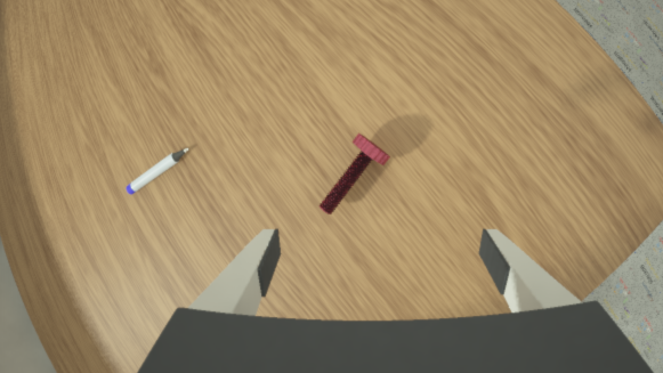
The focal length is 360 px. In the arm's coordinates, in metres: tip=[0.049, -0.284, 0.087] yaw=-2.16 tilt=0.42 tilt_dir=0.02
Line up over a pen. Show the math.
Pen: pixel (155, 171)
Where the gripper would land: (410, 217)
Offset right in the picture ≈ -0.245 m
Offset up in the picture ≈ 0.034 m
Picture right, in the arm's axes = (cos(yaw), sin(yaw)) = (cos(-2.16), sin(-2.16)) = (-0.556, -0.831)
Picture up, in the arm's axes = (-sin(yaw), cos(yaw)) = (0.831, -0.556)
Move = offset right * picture right + offset up * picture up = -0.245 * (-0.556, -0.831) + 0.034 * (0.831, -0.556) = (0.164, 0.185) m
Goal = tip + move = (0.049, -0.284) + (0.164, 0.185) = (0.213, -0.099) m
Length of the move = sqrt(0.164^2 + 0.185^2) = 0.247 m
Lined up before the move (within 0.02 m)? 0.247 >= 0.02, so no
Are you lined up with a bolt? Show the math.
Bolt: pixel (354, 171)
Where the gripper would land: (410, 217)
Offset right in the picture ≈ -0.039 m
Offset up in the picture ≈ 0.034 m
Picture right, in the arm's axes = (cos(yaw), sin(yaw)) = (cos(-2.16), sin(-2.16)) = (-0.556, -0.831)
Picture up, in the arm's axes = (-sin(yaw), cos(yaw)) = (0.831, -0.556)
Move = offset right * picture right + offset up * picture up = -0.039 * (-0.556, -0.831) + 0.034 * (0.831, -0.556) = (0.050, 0.014) m
Goal = tip + move = (0.049, -0.284) + (0.050, 0.014) = (0.099, -0.270) m
Length of the move = sqrt(0.050^2 + 0.014^2) = 0.052 m
Lined up (within 0.02 m)? 0.052 >= 0.02, so no
